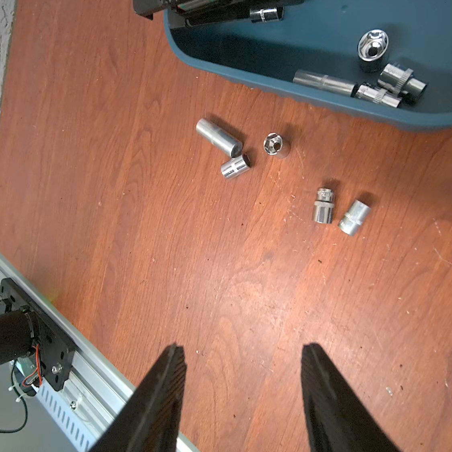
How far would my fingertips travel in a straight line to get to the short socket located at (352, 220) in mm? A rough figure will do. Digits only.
136
